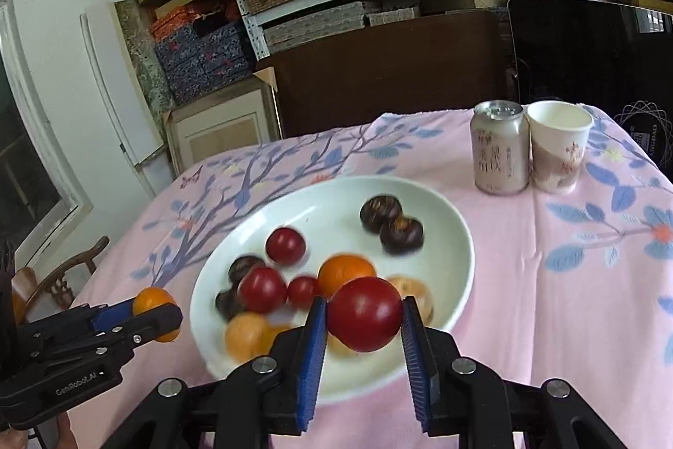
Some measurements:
If the picture were gradually cropped from its right side, which of the orange @ (341, 268) or the drink can @ (499, 126) would survive longer?
=> the orange
Reading the picture as a north-up map, is the drink can @ (499, 126) further north than the red tomato @ (364, 315)?
=> yes
